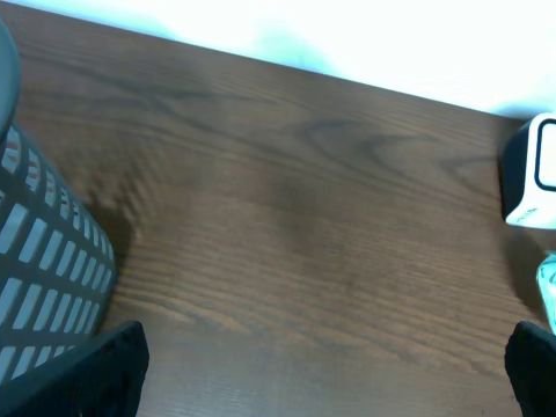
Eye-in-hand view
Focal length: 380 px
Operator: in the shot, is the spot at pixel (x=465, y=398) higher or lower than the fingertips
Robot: The spot at pixel (x=465, y=398) is lower in the shot.
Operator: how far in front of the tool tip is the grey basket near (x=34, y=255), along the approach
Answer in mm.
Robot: Roughly 119 mm ahead of the tips.
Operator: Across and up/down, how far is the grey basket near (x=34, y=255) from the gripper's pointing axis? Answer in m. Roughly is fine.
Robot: You'd move 0.18 m left and 0.05 m down.
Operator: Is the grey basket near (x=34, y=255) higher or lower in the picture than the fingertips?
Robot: The grey basket near (x=34, y=255) is higher in the picture.
